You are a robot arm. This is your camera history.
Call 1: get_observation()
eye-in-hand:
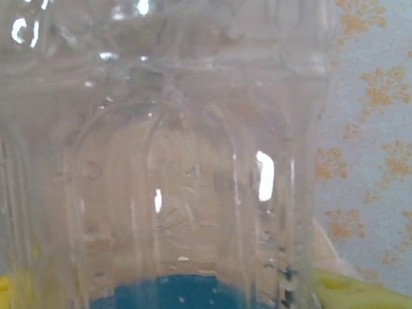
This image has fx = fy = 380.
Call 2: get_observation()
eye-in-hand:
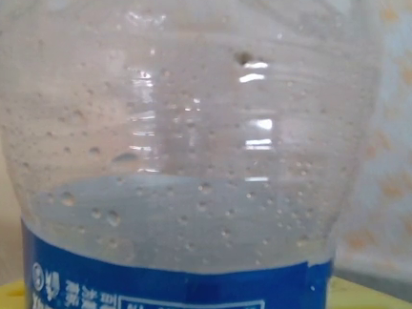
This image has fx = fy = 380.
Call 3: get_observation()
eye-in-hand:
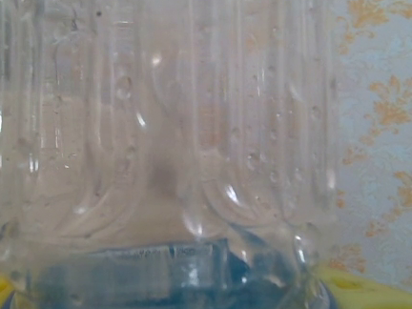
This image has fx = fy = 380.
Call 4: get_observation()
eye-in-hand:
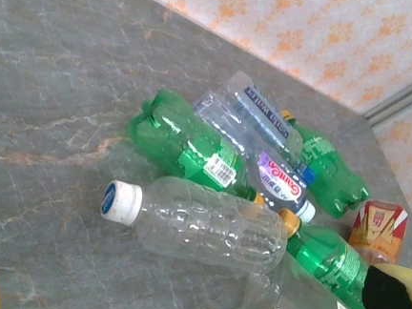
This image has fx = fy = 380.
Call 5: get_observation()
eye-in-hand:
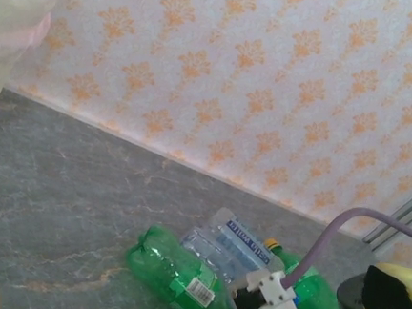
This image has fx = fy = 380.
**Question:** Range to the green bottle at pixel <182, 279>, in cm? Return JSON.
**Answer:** {"answer_cm": 40.6}

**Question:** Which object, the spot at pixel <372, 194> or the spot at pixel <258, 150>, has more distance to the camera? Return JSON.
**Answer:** {"answer": "spot at pixel <372, 194>"}

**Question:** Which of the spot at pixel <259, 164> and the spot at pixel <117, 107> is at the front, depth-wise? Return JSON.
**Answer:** {"answer": "spot at pixel <117, 107>"}

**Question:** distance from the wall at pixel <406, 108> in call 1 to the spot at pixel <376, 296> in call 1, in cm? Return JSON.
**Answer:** {"answer_cm": 44.9}

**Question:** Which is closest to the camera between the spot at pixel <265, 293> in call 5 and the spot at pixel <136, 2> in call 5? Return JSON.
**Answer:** {"answer": "spot at pixel <265, 293> in call 5"}

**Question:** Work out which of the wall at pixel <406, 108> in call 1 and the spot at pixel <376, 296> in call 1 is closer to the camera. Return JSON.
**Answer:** {"answer": "spot at pixel <376, 296> in call 1"}

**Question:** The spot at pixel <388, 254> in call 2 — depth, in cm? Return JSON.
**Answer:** {"answer_cm": 69.8}

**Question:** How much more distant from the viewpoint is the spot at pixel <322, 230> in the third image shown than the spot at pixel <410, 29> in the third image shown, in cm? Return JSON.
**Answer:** {"answer_cm": 11.5}

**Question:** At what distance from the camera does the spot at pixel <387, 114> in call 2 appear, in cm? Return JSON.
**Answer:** {"answer_cm": 53.8}

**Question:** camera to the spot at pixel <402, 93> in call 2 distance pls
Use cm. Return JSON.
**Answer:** {"answer_cm": 52.0}

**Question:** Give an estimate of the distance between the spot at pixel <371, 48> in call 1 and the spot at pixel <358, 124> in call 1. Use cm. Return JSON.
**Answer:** {"answer_cm": 9.5}

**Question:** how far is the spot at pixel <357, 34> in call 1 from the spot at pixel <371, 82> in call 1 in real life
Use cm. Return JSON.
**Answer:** {"answer_cm": 6.1}

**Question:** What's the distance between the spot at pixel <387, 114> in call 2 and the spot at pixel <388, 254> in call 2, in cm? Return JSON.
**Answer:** {"answer_cm": 29.2}

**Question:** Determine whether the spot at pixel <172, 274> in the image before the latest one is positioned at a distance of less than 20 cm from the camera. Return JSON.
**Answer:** {"answer": false}

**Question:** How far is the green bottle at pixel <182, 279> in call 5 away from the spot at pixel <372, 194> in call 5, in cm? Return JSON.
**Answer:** {"answer_cm": 62.5}

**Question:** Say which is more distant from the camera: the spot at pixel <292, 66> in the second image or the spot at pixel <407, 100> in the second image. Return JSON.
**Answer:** {"answer": "spot at pixel <407, 100> in the second image"}

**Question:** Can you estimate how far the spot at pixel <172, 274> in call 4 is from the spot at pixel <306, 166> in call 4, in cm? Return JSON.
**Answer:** {"answer_cm": 23.5}

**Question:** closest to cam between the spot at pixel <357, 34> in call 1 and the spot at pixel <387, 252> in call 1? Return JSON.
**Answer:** {"answer": "spot at pixel <357, 34> in call 1"}

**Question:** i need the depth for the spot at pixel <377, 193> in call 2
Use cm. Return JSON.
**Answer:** {"answer_cm": 61.9}

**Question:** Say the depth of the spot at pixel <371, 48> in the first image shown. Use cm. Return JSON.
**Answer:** {"answer_cm": 45.6}

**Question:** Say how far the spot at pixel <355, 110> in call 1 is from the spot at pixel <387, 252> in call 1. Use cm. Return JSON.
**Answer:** {"answer_cm": 20.6}

